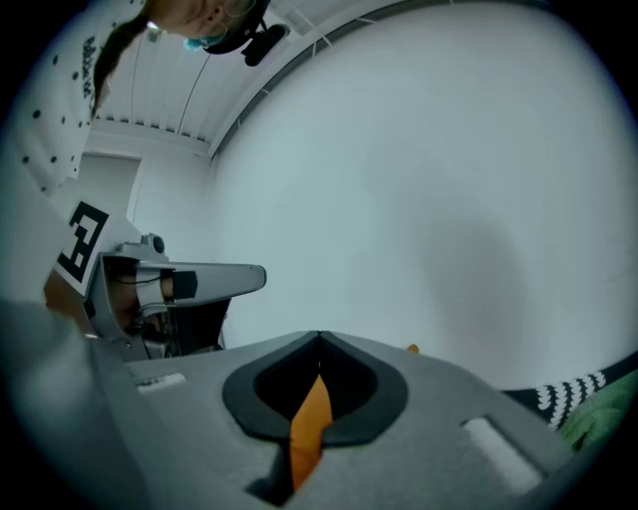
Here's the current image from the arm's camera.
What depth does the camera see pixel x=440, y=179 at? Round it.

~30 cm.

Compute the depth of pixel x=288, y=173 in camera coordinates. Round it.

~69 cm.

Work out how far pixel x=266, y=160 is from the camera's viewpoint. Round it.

~84 cm.

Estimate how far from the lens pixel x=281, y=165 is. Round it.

~73 cm.

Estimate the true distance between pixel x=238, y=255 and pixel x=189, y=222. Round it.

~127 cm.

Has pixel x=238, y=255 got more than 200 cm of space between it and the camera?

No.

